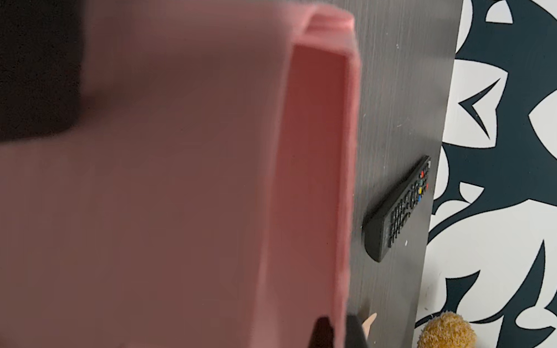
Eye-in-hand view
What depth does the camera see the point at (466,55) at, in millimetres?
I'd estimate 507 millimetres.
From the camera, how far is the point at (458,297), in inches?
About 24.5 inches.
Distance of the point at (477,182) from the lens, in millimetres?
Maybe 549 millimetres.
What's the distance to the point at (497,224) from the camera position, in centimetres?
Around 54.8 centimetres.
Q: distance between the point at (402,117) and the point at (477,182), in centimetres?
roughly 26.2 centimetres
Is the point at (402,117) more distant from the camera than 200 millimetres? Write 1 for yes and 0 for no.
1
